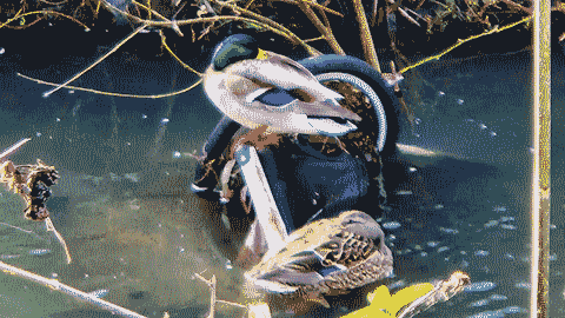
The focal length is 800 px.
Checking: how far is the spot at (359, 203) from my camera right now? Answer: approximately 2.01 m
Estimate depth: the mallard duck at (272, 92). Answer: approximately 1.95 m
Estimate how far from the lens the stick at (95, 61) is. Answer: approximately 2.04 m
